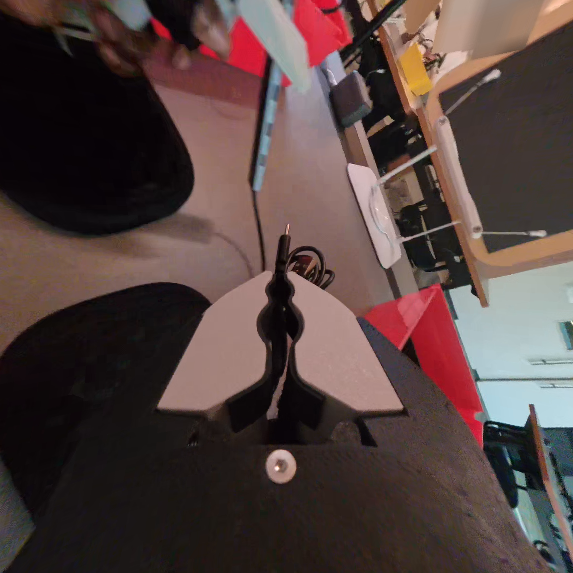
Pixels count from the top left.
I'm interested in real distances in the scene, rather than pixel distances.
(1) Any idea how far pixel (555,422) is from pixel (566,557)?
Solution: Approximately 3167 millimeters
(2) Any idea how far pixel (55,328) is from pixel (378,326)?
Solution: Approximately 294 millimeters
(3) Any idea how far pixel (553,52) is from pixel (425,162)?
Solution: Approximately 1357 millimeters
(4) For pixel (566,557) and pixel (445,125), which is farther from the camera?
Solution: Pixel (566,557)
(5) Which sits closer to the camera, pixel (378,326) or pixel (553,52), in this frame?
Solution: Pixel (378,326)
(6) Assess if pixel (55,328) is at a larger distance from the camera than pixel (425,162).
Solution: No
